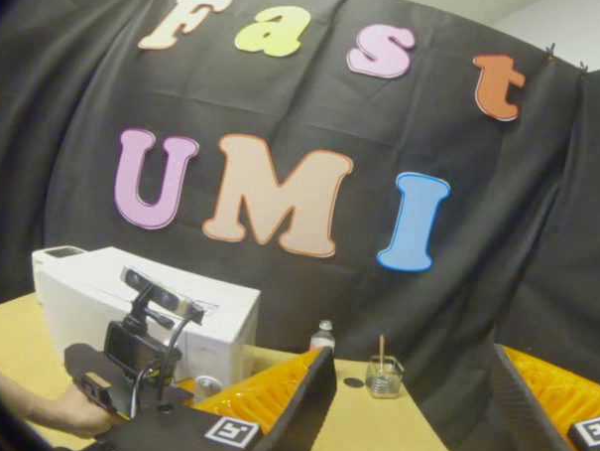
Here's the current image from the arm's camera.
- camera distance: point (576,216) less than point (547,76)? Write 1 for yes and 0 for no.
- 1
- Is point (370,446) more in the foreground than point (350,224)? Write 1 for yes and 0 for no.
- 1
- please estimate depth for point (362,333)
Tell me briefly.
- Approximately 0.789 m.
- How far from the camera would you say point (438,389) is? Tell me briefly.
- It's about 0.792 m away.
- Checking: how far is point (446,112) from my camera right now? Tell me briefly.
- Depth: 0.762 m.
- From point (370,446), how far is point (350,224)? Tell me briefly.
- About 0.572 m apart.
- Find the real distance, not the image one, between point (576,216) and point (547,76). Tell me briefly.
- Approximately 0.583 m.
